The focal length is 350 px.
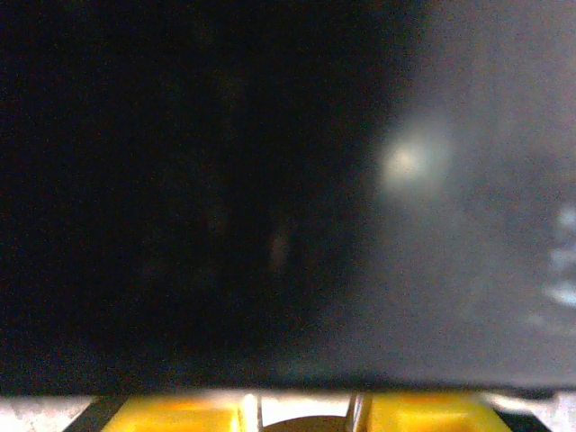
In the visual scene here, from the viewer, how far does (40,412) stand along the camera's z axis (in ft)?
0.276

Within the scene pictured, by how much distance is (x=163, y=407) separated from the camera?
0.058 meters

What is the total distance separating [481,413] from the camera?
5.5 centimetres

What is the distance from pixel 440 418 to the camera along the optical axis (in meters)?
0.054
